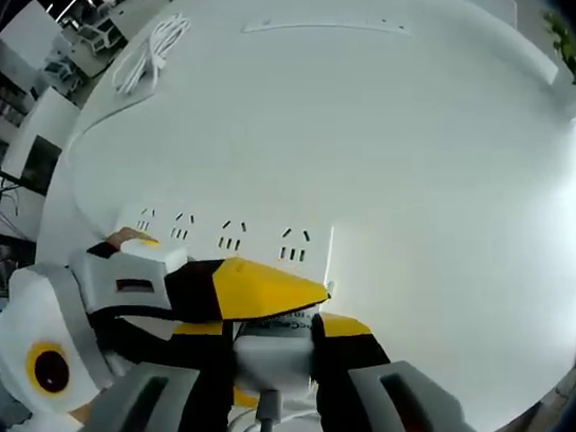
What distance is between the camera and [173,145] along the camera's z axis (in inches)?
8.85

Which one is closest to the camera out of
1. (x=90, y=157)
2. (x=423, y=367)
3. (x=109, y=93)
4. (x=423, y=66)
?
(x=423, y=367)

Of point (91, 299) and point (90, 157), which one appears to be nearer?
point (91, 299)

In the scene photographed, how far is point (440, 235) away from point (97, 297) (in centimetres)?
24.4

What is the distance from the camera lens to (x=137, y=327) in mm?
107

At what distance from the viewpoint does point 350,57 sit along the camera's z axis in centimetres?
22.6

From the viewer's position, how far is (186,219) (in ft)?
0.533

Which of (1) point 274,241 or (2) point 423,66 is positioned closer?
(1) point 274,241

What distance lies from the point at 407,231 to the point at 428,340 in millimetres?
96

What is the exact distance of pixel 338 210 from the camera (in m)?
0.178

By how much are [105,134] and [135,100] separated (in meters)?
0.079

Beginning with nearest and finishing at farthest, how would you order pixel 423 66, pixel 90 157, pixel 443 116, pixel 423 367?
pixel 423 367
pixel 443 116
pixel 423 66
pixel 90 157

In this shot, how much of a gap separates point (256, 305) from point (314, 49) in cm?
30.7

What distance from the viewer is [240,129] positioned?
0.705 feet

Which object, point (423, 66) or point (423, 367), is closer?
point (423, 367)

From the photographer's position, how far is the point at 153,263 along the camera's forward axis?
0.083 m

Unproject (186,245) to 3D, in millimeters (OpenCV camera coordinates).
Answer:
(-77, 23, 158)

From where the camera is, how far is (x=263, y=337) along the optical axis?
84 millimetres

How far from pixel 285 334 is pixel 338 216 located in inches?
4.38

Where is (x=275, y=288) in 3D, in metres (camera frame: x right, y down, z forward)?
(-0.005, 0.030, 0.090)

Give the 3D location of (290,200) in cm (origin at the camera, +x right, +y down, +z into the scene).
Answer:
(0.2, -1.3, 18.6)

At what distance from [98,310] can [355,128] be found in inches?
9.57

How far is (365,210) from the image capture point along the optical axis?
0.175 meters
